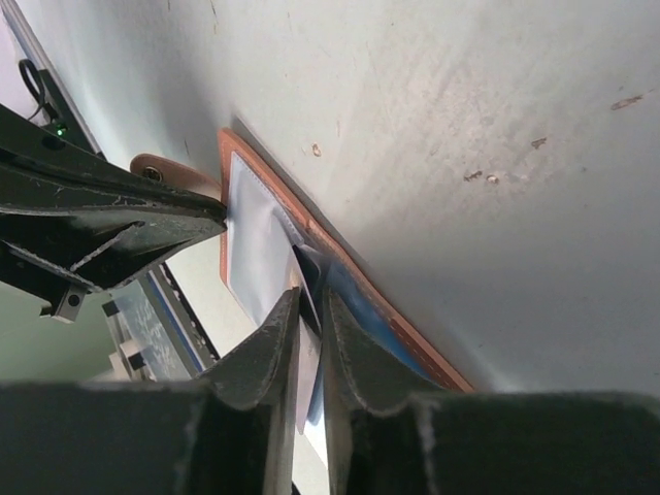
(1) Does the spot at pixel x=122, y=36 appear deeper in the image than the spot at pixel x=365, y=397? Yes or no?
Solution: Yes.
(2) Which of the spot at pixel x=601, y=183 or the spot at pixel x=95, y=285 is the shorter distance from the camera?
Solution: The spot at pixel x=601, y=183.
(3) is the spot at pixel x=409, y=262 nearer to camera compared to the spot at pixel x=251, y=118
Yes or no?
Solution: Yes.
